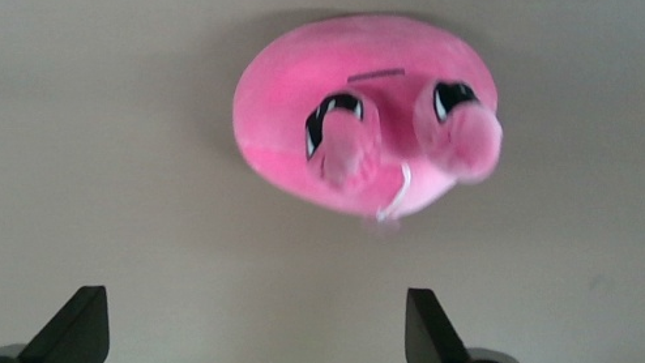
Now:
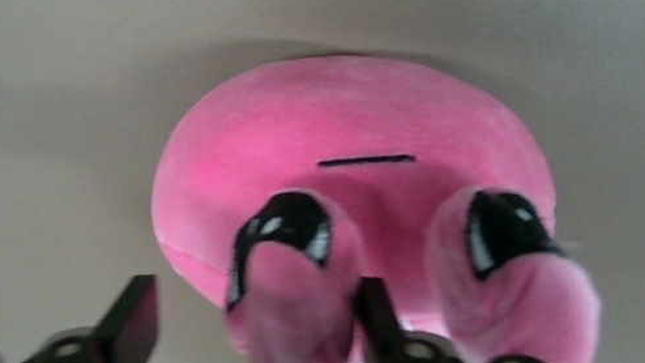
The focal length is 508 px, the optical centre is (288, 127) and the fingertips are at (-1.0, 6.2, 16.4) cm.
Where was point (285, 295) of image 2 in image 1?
[345, 133]
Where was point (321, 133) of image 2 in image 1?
[348, 61]
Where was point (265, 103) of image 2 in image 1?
[310, 47]
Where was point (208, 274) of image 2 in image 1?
[280, 160]
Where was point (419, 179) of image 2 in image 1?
[408, 82]
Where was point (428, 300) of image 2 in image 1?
[417, 149]
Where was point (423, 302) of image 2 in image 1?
[414, 151]
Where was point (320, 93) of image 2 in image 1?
[344, 38]
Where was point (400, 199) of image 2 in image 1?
[397, 93]
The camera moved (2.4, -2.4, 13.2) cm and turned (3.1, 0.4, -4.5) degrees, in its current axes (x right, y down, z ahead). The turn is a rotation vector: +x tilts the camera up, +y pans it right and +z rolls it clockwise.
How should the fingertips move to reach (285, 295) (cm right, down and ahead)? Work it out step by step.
In image 1: (345, 133)
Lens distortion: small
Corrected for the turn = (345, 133) rotated by (-3.1, -0.4, 4.5) degrees = (340, 165)
Shift in y = 165 − 295 = -130 px
Pixels from centre = 165 − 127 = 38 px
Depth = (focal length × move down − pixels from centre × move ahead) ÷ shift = (508 × (-2.4) − 38 × 13.2) ÷ (-130) = (-1219.2 − 501.6) ÷ (-130) = -1720.8 ÷ (-130) = 13.2 cm
Right of the camera = (x − centre x) × depth ÷ focal length = (285 − 288) × 13.2 ÷ 508 = -0.1 cm
Down from the camera = (y − centre y) × depth ÷ focal length = (295 − 127) × 13.2 ÷ 508 = 4.4 cm
Offset = (right, down, depth) − fingertips = (-0.1, 4.4, 13.2) − (-1.0, 6.2, 16.4) = (0.9, -1.8, -3.2) cm
Is that point where the fingertips would close? no
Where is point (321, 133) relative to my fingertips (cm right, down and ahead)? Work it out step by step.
In image 1: (348, 61)
Lens distortion: small
Corrected for the turn = (348, 61) rotated by (-3.1, -0.4, 4.5) degrees = (348, 94)
Shift in y = 94 − 133 = -39 px
Pixels from centre = 94 − 127 = -33 px
Depth = (focal length × move down − pixels from centre × move ahead) ÷ shift = (508 × (-2.4) − (-33) × 13.2) ÷ (-39) = (-1219.2 − (-435.6)) ÷ (-39) = -783.6 ÷ (-39) = 20.1 cm
Right of the camera = (x − centre x) × depth ÷ focal length = (321 − 288) × 20.1 ÷ 508 = 1.3 cm
Down from the camera = (y − centre y) × depth ÷ focal length = (133 − 127) × 20.1 ÷ 508 = 0.2 cm
Offset = (right, down, depth) − fingertips = (1.3, 0.2, 20.1) − (-1.0, 6.2, 16.4) = (2.3, -6.0, 3.7) cm
Is that point where the fingertips would close? no
